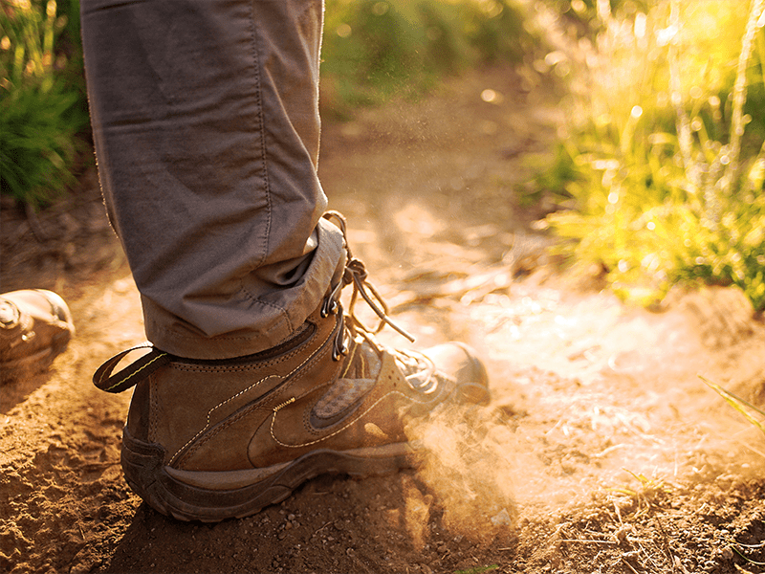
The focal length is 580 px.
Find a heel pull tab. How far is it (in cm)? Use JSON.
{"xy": [130, 369], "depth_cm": 36.2}
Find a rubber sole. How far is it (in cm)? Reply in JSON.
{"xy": [242, 483], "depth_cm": 39.9}
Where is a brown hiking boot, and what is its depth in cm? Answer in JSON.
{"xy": [280, 411], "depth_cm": 39.7}
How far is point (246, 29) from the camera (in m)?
0.30
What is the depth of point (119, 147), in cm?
30.8
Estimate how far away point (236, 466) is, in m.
0.40
